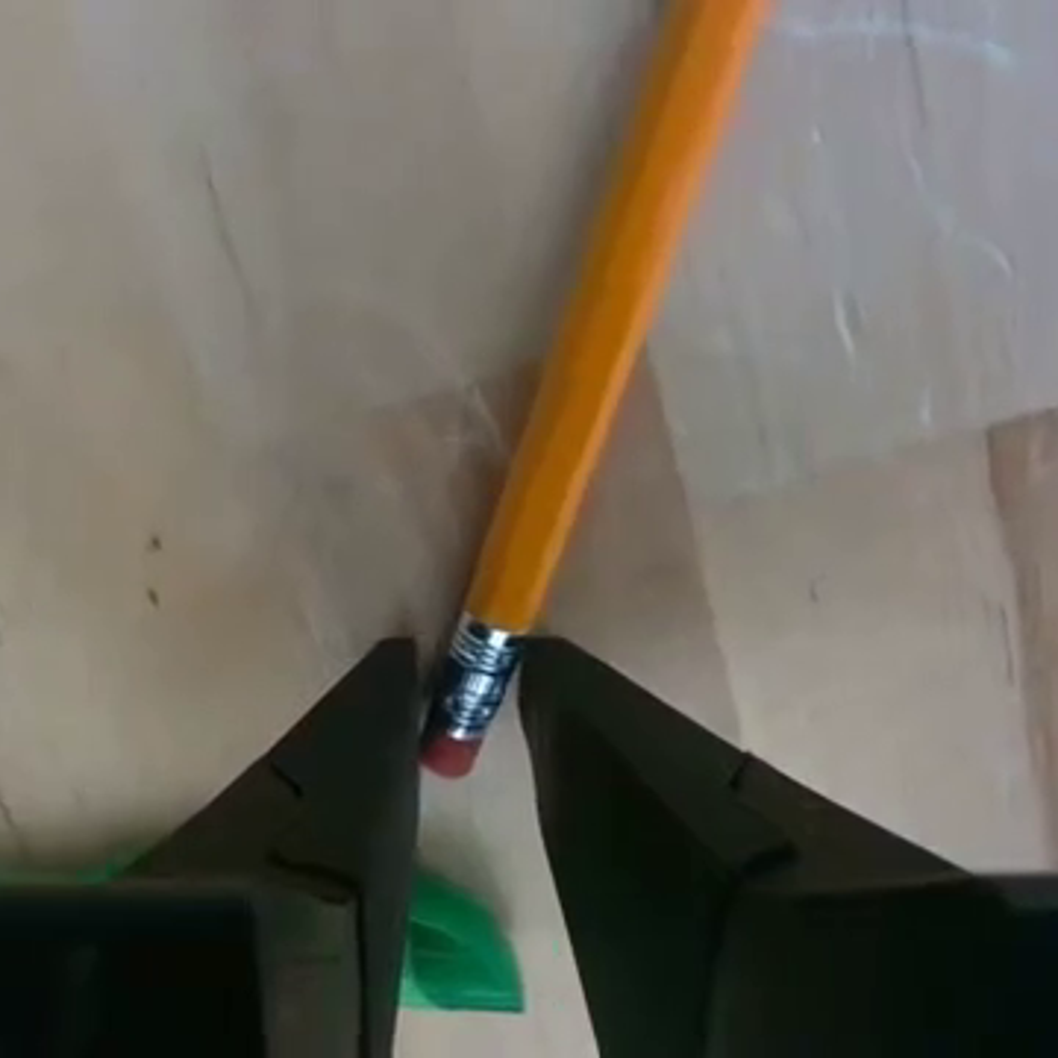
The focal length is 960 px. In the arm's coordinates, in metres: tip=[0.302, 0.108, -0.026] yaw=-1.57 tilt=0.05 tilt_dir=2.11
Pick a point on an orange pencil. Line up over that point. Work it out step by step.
Orange pencil: at (603, 318)
Spot straight below the gripper: (499, 685)
Error right in the image ≈ 0.008 m
Error up in the image ≈ 0.042 m
Image right, in the arm's axes = (cos(yaw), sin(yaw)) = (cos(-1.57), sin(-1.57)) = (0.001, -1.000)
Image up, in the arm's axes = (-sin(yaw), cos(yaw)) = (1.000, 0.001)
Move = error right * image right + error up * image up = 0.008 * (0.001, -1.000) + 0.042 * (1.000, 0.001) = (0.042, -0.008) m
Target = tip + move = (0.302, 0.108) + (0.042, -0.008) = (0.344, 0.100) m
Length of the move = sqrt(0.042^2 + (-0.008)^2) = 0.043 m
Already lined up (within 0.02 m)? 0.043 >= 0.02, so no
